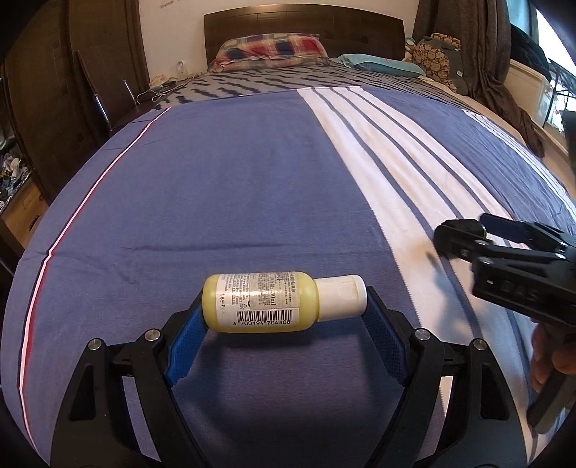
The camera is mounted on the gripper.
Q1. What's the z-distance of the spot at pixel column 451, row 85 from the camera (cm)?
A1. 89.5

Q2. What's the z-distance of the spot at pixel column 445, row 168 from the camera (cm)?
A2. 24.4

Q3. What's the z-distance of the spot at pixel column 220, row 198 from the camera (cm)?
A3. 21.3

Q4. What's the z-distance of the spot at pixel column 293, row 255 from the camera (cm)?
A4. 16.4

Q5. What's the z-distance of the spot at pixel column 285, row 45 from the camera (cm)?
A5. 91.2

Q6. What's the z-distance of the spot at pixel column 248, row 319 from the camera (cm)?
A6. 9.3

